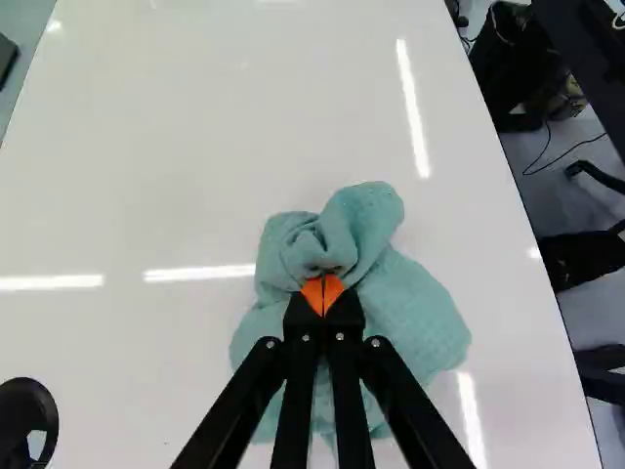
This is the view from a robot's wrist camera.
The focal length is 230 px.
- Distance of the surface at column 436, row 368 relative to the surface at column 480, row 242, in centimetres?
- 13.4 centimeters.
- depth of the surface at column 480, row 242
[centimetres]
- 23.1 centimeters.
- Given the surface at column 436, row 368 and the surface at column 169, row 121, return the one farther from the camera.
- The surface at column 169, row 121.
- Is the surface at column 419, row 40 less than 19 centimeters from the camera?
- Nope.
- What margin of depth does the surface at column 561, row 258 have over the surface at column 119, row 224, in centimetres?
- 53.6 centimeters.
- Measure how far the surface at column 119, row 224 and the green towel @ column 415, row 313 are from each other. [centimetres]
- 28.8 centimeters.
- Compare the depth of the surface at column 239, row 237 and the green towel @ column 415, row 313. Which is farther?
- The surface at column 239, row 237.
